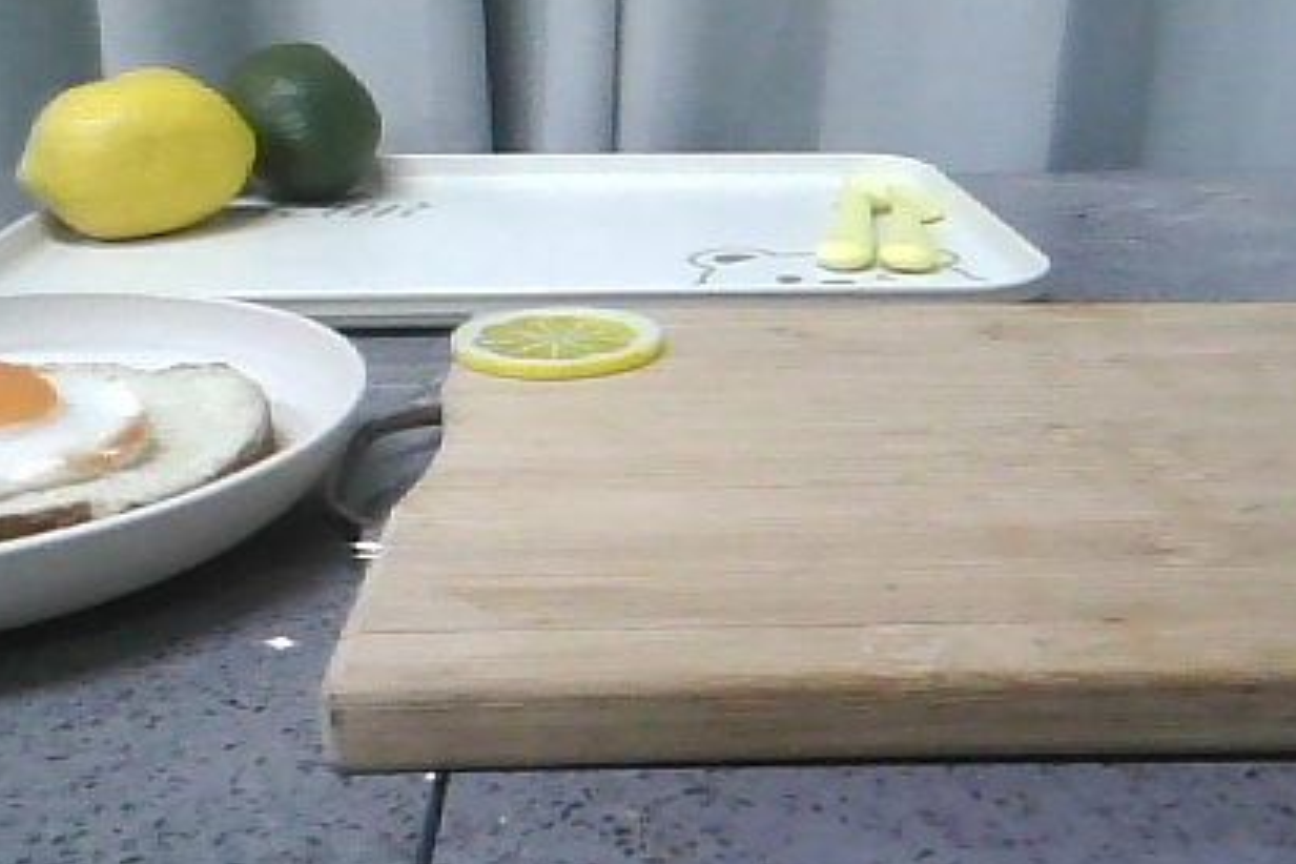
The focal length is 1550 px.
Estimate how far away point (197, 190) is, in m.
0.61
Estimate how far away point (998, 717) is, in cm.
25.8
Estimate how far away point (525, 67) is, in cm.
80.2
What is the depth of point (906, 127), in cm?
82.9
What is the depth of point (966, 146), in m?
0.82
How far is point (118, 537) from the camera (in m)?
0.29
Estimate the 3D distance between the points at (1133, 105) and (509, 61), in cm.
34.9
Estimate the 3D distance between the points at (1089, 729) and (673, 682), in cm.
7.0
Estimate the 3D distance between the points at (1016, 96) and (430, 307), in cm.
42.2
